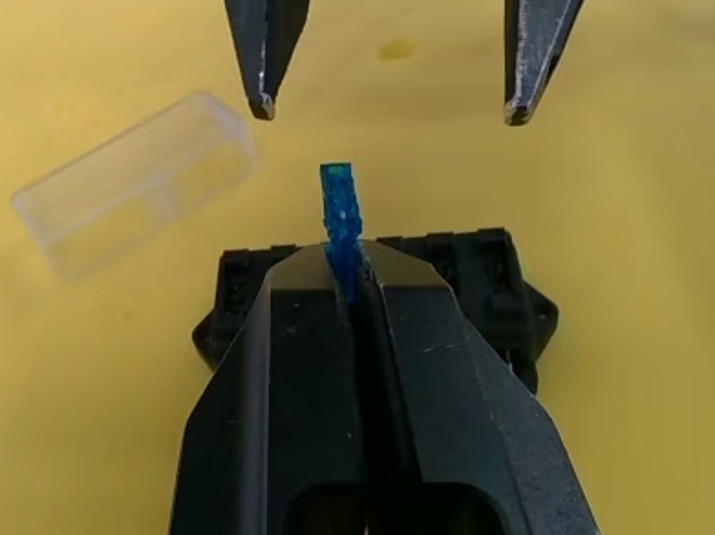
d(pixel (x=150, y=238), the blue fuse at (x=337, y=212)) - 183 millimetres
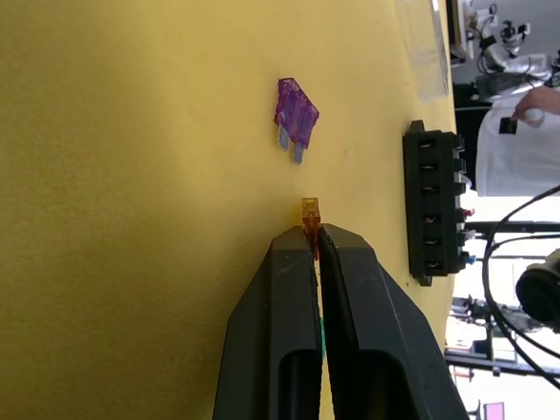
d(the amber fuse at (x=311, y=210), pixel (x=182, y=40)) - 54 millimetres
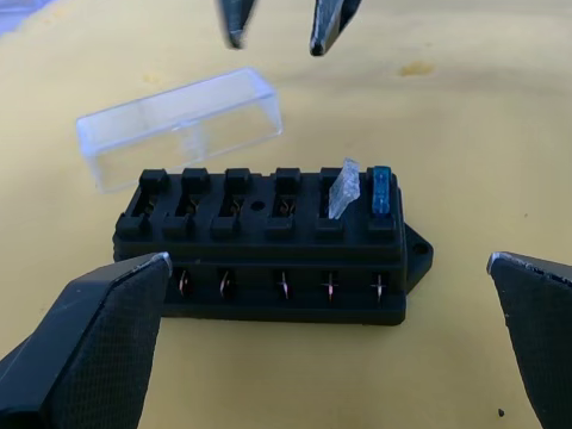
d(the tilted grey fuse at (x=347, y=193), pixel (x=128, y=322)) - 83 millimetres
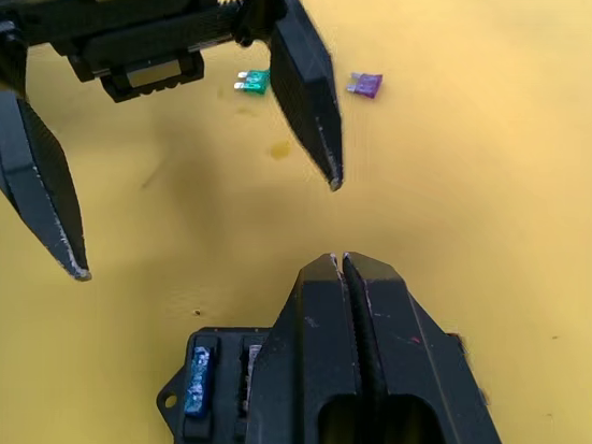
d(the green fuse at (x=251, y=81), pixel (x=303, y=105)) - 116 millimetres
